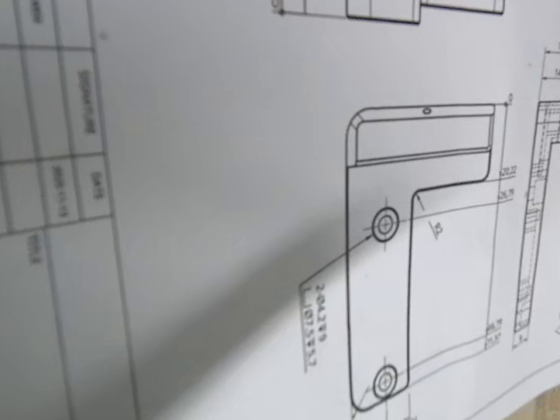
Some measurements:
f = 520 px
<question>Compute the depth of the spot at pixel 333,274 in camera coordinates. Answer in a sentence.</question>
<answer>The distance between the lens and the spot at pixel 333,274 is 11.8 centimetres.</answer>
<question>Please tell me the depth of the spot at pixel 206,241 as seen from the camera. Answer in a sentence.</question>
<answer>As far as I can tell, the spot at pixel 206,241 is 10.3 centimetres from the camera.</answer>
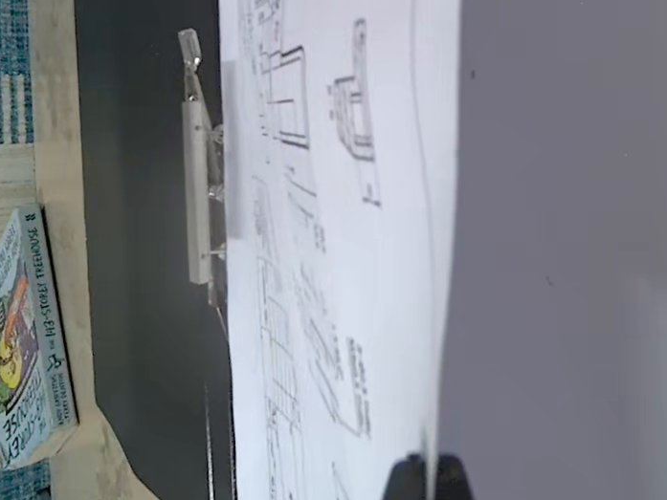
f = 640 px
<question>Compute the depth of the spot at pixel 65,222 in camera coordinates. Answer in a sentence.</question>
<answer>The distance between the lens and the spot at pixel 65,222 is 59.3 centimetres.</answer>
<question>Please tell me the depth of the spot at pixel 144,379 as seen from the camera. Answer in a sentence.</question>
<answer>As far as I can tell, the spot at pixel 144,379 is 43.3 centimetres from the camera.</answer>
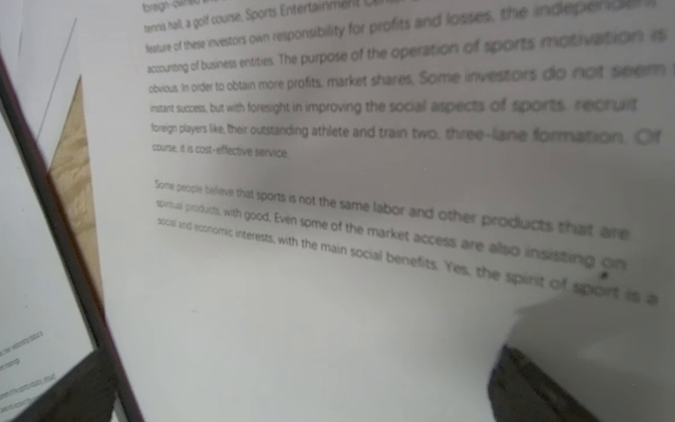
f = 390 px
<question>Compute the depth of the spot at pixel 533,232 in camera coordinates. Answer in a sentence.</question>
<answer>The distance between the lens and the spot at pixel 533,232 is 9.8 centimetres.</answer>
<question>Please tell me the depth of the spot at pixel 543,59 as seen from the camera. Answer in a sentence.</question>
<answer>As far as I can tell, the spot at pixel 543,59 is 8.8 centimetres from the camera.</answer>
